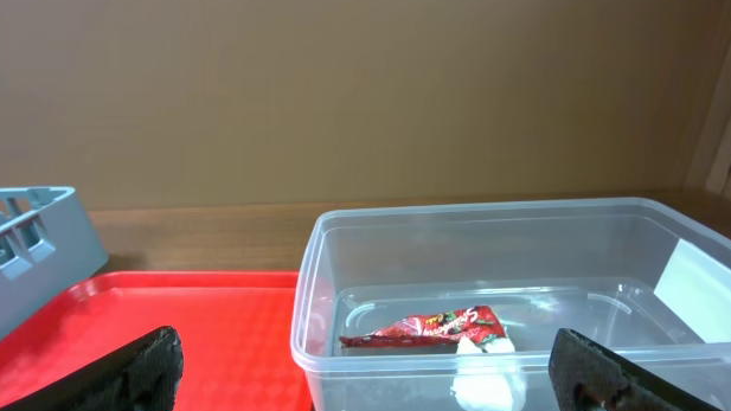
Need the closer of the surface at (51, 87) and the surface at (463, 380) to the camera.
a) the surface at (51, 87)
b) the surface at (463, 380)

b) the surface at (463, 380)

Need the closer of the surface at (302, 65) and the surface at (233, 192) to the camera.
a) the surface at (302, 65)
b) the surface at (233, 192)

a) the surface at (302, 65)

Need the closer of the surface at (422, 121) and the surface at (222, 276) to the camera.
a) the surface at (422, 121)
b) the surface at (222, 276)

b) the surface at (222, 276)

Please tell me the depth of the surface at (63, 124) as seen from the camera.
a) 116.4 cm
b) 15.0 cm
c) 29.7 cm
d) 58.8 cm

d) 58.8 cm

